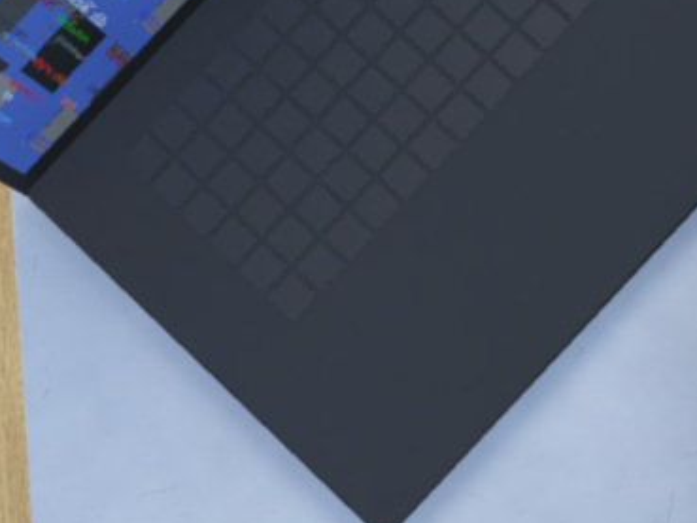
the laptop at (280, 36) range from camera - 20.1 inches.
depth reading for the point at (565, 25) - 19.6 inches.
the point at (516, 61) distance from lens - 19.7 inches.
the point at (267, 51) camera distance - 20.0 inches.
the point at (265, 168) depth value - 20.0 inches.
